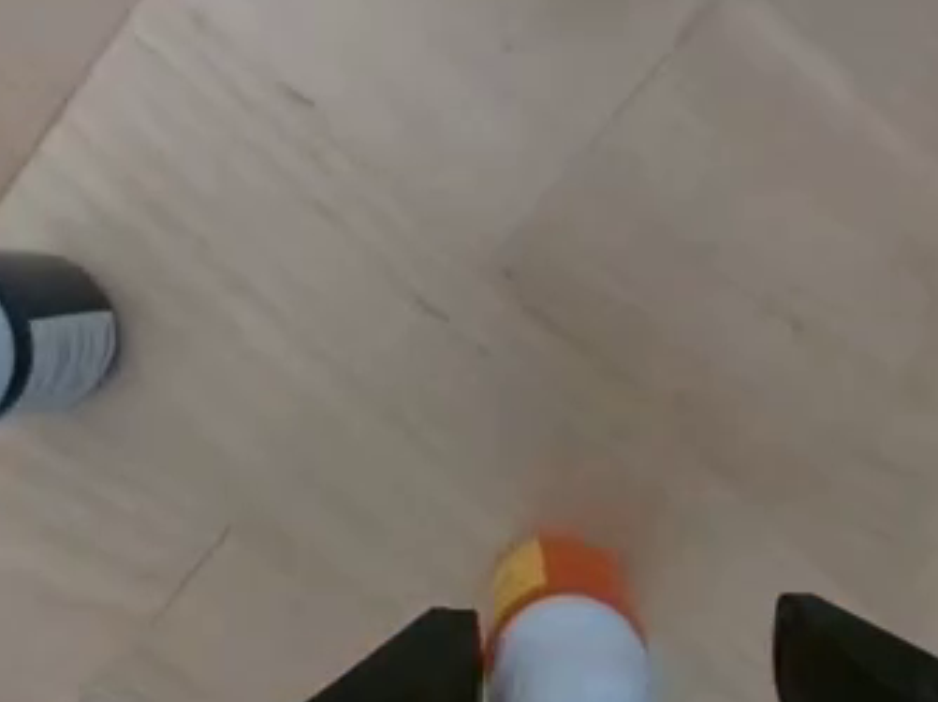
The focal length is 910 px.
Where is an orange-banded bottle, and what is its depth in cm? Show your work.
Pixel: (568, 664)
Edges: (490, 687), (650, 672)
Apparent size = sqrt((650 - 490)^2 + (687 - 672)^2) = 161 px
Real size: about 1.6 cm
Depth = focal length * real size / apparent size = 910 * 1.6 / 161 = 9.0 cm
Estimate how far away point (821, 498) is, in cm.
12.1
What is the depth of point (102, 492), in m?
0.118
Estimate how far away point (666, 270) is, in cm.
11.4
